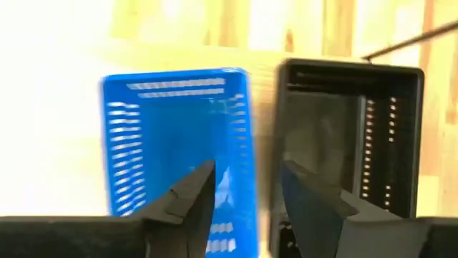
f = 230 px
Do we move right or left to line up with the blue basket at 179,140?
left
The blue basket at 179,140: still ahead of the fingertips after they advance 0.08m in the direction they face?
yes
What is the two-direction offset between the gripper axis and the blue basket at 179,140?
0.063m left, then 0.034m down
